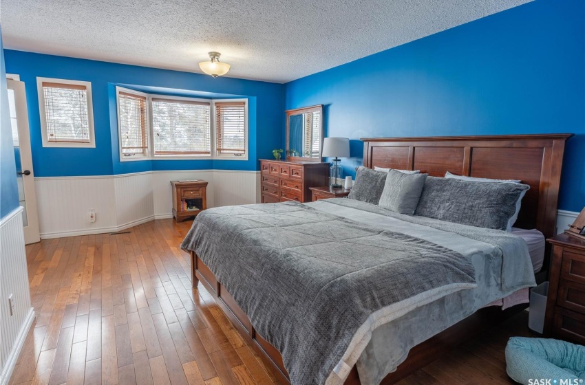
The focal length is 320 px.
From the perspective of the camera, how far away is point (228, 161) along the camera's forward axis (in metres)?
6.12

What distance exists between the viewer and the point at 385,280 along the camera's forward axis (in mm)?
1484

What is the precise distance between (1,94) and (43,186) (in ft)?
9.08

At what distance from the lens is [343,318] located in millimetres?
1317

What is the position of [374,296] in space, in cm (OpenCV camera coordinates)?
(36, 46, 140)

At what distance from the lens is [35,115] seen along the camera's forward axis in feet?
13.8

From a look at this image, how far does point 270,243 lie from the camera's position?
195 centimetres

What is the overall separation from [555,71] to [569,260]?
1.45m

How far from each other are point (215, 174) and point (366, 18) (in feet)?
13.6

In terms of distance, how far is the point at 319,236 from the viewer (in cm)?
212

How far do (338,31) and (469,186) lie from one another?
1.95 m

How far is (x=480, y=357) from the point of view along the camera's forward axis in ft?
6.68

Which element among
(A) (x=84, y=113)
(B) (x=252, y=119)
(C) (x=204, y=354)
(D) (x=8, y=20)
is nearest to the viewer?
(C) (x=204, y=354)

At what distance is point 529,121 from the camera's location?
8.50 feet

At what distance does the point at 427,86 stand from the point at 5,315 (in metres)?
3.93

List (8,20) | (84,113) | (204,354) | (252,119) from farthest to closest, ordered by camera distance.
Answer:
1. (252,119)
2. (84,113)
3. (8,20)
4. (204,354)

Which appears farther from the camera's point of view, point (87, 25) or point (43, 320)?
point (87, 25)

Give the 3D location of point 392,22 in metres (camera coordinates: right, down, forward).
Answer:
(0.93, -1.58, 2.95)

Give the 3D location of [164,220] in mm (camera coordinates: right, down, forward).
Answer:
(-2281, 498, 5672)

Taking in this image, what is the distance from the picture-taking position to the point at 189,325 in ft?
7.83

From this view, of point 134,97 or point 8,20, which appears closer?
point 8,20

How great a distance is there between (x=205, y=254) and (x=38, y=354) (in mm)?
1190

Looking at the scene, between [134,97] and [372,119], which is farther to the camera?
[134,97]
